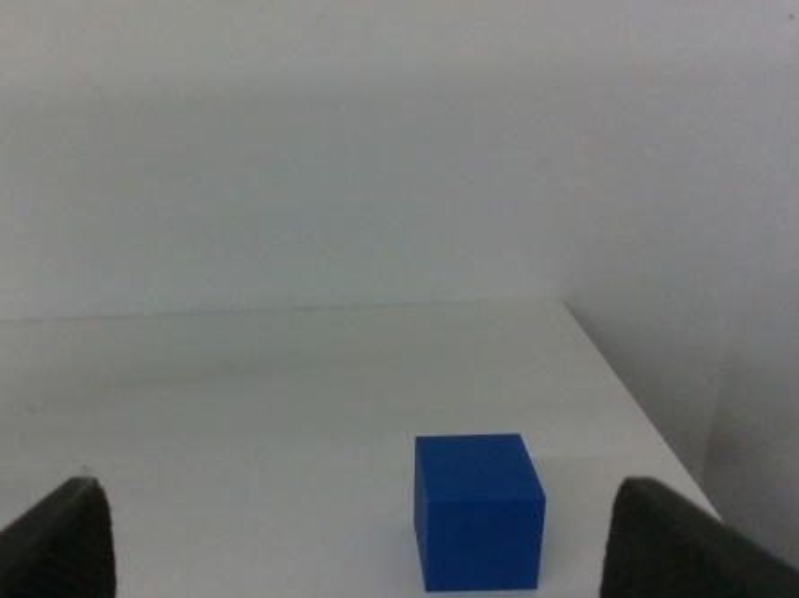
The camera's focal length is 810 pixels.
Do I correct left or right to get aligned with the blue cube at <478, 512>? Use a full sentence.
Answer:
To center on the blue cube at <478, 512>, the arm must translate right.
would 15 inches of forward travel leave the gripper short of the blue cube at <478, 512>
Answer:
no
